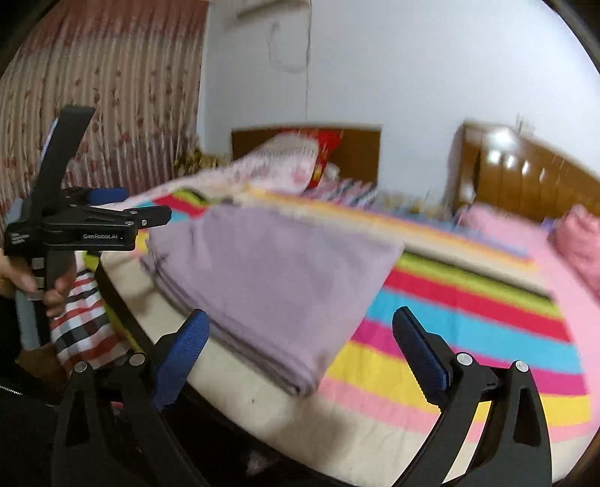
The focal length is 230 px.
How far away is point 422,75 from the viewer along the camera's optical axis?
115.2 cm

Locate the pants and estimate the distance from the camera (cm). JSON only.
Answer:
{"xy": [269, 277], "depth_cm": 23.7}

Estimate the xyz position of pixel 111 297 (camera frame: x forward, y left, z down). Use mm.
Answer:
(243, 272, 70)

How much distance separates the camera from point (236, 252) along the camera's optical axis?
0.913 feet

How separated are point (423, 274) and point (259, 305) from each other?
259mm

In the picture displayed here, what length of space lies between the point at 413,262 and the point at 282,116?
1.911m

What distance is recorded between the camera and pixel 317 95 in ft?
5.235

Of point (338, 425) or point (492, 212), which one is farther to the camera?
point (492, 212)

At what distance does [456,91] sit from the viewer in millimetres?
1076

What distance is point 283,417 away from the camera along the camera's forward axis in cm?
14.2

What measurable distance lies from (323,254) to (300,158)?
1261 millimetres

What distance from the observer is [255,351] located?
0.539 ft

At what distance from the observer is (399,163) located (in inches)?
60.48

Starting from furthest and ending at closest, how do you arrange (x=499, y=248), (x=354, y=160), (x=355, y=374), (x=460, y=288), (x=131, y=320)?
(x=354, y=160), (x=499, y=248), (x=460, y=288), (x=131, y=320), (x=355, y=374)

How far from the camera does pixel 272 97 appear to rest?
1.772 metres

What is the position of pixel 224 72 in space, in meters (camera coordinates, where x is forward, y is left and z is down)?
(1.843, 0.832, -1.888)

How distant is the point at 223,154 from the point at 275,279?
2438mm

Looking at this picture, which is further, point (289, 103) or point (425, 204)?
point (289, 103)
